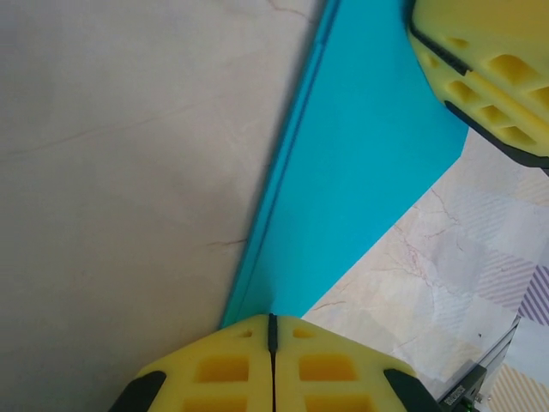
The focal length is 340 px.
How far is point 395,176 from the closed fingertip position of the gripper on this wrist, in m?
0.067

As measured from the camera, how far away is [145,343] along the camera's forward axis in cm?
6.9

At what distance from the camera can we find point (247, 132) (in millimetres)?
70

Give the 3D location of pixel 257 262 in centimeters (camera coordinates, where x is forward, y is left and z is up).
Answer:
(8.3, 0.3, -1.4)

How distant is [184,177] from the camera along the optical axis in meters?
0.064

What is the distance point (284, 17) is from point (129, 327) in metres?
0.069

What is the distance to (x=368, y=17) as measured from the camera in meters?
0.082

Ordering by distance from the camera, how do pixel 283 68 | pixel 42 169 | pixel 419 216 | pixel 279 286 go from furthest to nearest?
pixel 419 216 > pixel 279 286 > pixel 283 68 > pixel 42 169

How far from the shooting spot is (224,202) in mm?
72

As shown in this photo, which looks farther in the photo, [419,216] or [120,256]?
[419,216]

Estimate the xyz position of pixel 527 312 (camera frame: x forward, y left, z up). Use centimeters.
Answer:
(52.7, -40.7, -16.7)

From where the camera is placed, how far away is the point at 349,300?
0.124 meters

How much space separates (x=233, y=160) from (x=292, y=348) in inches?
1.62

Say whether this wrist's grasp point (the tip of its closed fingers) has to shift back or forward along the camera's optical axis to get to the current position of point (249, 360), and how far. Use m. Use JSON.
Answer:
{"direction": "back", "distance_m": 0.025}

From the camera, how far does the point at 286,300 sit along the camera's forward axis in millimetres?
97

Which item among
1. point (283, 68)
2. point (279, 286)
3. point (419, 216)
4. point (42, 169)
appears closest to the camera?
point (42, 169)

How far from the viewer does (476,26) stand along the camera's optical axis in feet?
0.248

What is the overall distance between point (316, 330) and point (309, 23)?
69 mm

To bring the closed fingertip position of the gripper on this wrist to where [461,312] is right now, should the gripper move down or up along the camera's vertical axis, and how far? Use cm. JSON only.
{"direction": "down", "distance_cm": 4.4}

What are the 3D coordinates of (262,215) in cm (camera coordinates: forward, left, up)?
(7.9, 0.2, -0.2)

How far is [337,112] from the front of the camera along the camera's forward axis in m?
0.086

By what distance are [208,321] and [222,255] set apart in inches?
0.67

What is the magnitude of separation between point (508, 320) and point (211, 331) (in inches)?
20.06

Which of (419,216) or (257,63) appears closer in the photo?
(257,63)

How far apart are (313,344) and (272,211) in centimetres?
3.1

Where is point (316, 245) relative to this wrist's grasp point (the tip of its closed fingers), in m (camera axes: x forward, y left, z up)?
(0.005, -0.013, 0.024)

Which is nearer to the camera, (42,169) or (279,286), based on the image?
(42,169)
